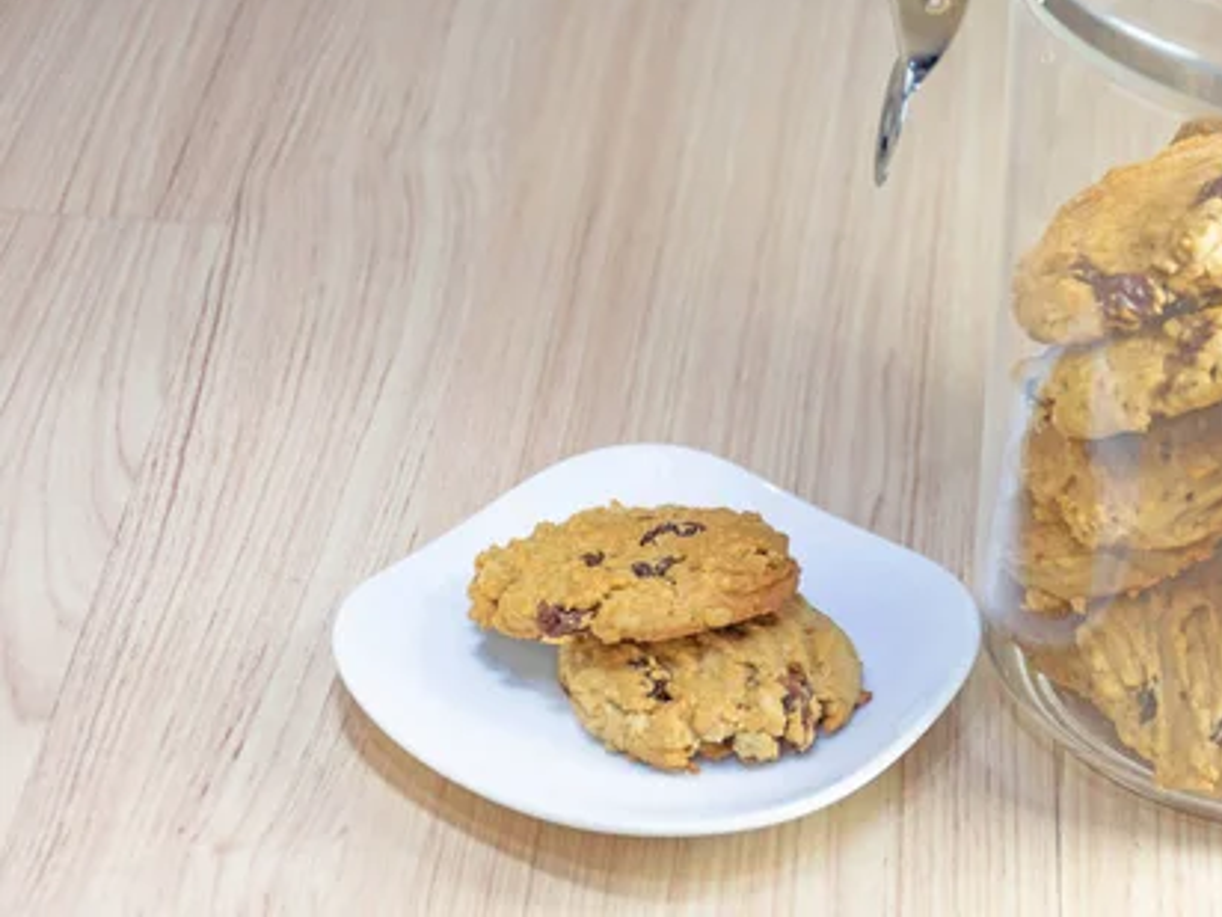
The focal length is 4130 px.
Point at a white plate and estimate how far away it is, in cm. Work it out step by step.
Position in the image: (529, 713)
Opposite edges: (339, 666), (974, 648)
Size in pixels = √((974 - 339)² + (666 - 648)²) = 635 px
Actual size ≈ 12.5 cm
Distance = focal length × actual size / size in pixels = 4130 × 12.5 / 635 = 81.3 cm
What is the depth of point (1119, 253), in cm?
77.9
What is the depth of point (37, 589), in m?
0.846
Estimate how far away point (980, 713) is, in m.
0.829
